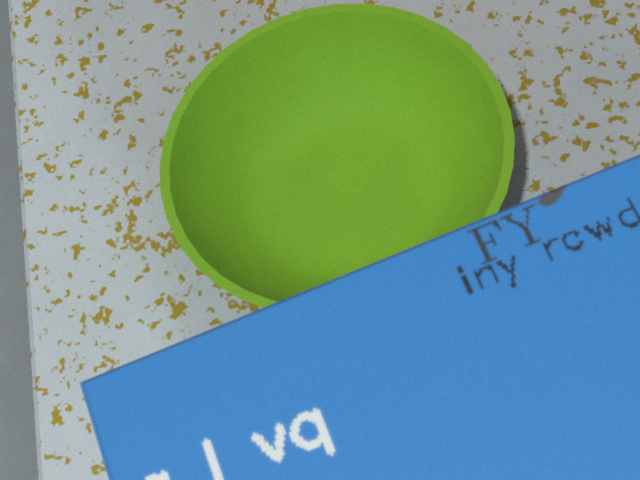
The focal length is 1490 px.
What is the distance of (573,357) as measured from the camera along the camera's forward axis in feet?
0.63

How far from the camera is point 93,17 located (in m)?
0.51

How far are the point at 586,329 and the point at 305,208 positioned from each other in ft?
0.86

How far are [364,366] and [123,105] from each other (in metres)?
0.30

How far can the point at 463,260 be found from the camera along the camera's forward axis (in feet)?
0.66

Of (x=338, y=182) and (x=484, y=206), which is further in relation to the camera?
(x=338, y=182)

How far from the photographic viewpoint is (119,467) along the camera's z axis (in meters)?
0.20

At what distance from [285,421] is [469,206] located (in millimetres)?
245

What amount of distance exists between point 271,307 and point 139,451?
26 millimetres

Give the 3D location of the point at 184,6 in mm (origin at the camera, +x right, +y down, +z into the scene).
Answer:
(-46, -79, 501)

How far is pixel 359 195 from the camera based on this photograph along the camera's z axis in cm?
45.2

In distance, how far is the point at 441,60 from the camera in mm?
446

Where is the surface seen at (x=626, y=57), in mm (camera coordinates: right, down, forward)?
(95, -57, 462)

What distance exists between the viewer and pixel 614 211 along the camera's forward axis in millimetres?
200

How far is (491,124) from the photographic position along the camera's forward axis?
1.418ft

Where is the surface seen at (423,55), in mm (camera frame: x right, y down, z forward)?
(31, -56, 450)

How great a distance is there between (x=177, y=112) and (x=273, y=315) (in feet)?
0.82

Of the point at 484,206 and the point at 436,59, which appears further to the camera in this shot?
the point at 436,59

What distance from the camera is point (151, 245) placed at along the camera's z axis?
1.514ft

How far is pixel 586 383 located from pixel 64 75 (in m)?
0.34
